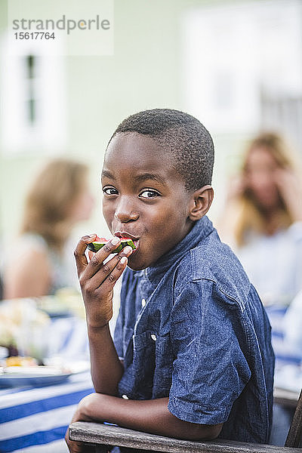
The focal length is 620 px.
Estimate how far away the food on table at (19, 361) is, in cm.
227.4
